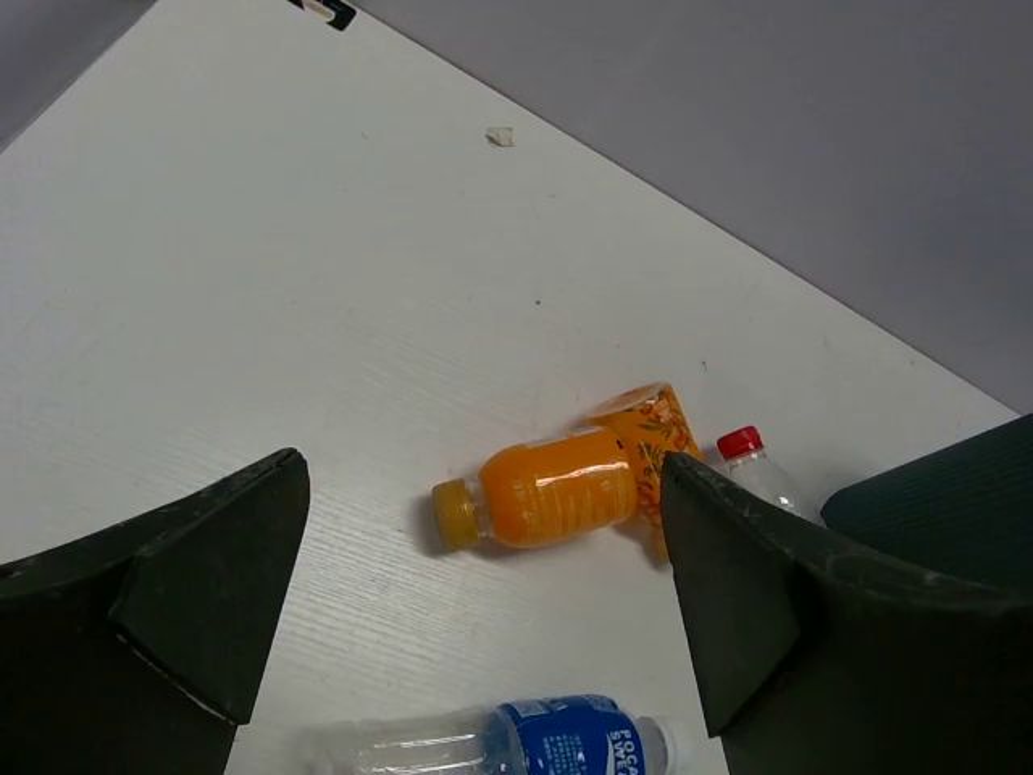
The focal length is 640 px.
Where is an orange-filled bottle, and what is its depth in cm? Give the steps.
Location: (551, 491)
Edges: (438, 518), (630, 469)
Size in the image = √((630 − 438)² + (518 − 469)²) = 198 px
Real size ≈ 11.9 cm
Distance = focal length × real size / size in the image = 640 × 11.9 / 198 = 38.5 cm
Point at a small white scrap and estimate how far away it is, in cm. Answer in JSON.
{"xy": [501, 136], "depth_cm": 55.3}
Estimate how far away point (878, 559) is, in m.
0.083
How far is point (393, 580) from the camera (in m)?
0.373
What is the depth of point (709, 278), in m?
0.596
